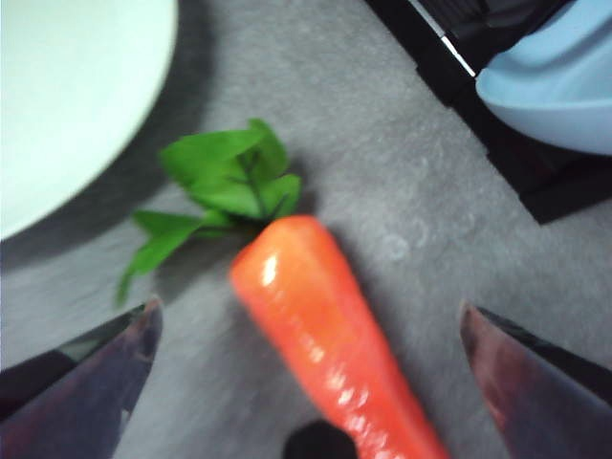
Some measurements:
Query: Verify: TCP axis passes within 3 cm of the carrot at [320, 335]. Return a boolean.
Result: true
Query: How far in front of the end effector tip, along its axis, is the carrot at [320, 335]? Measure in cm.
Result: about 0.6 cm
